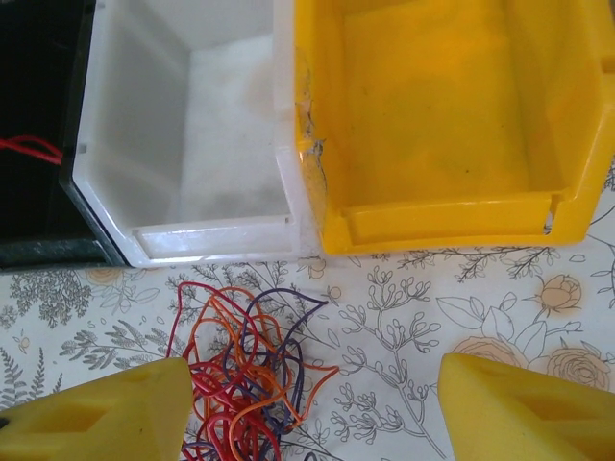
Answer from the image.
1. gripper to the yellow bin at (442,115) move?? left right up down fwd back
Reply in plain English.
That's 7.9 centimetres right, 3.9 centimetres up and 16.0 centimetres forward.
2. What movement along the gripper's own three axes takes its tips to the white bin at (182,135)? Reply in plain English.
9.4 centimetres left, 1.8 centimetres up and 20.9 centimetres forward, gripper frame.
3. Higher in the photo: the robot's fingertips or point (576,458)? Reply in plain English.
In the photo, the robot's fingertips appear higher than point (576,458).
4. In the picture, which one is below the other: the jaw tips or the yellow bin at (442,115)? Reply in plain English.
In the picture, the jaw tips are below the yellow bin at (442,115).
